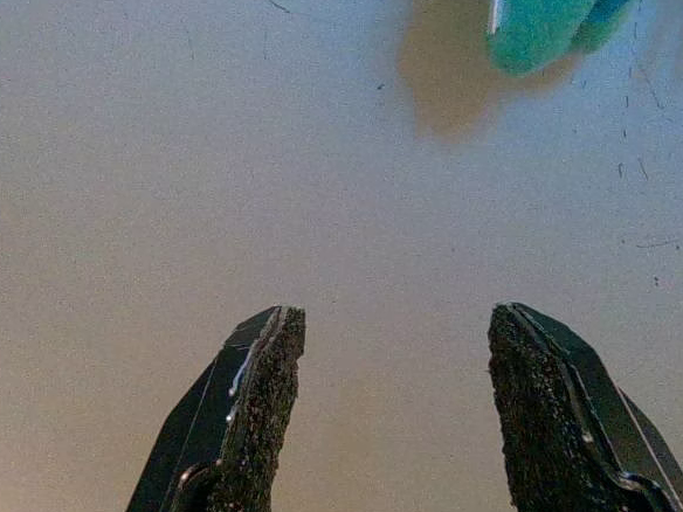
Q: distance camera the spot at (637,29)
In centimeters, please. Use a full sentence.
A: Seen from the camera, the spot at (637,29) lies at a depth of 16.1 centimetres.
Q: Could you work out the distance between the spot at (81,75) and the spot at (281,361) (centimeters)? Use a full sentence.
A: The estimated distance from the spot at (281,361) to the spot at (81,75) is 16.8 centimetres.
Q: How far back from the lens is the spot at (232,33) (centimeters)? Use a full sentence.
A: The z-distance from the camera to the spot at (232,33) is 18.2 centimetres.
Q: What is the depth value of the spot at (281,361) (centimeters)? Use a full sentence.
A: By my estimate, the spot at (281,361) is 9.9 centimetres from the camera.
